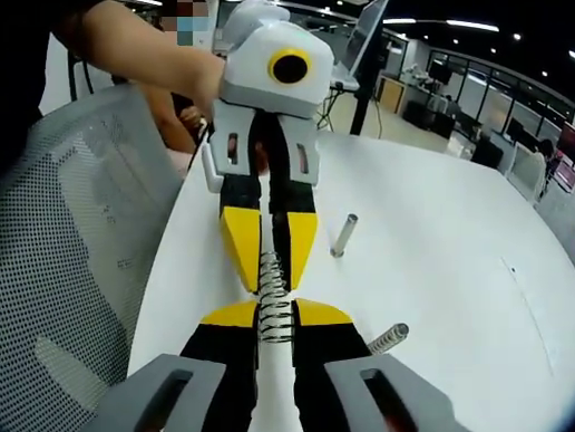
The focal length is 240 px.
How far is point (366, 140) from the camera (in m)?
0.61
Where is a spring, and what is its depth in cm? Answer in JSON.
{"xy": [274, 295], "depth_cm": 12.1}
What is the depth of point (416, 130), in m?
3.89
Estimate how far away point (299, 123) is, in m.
0.18
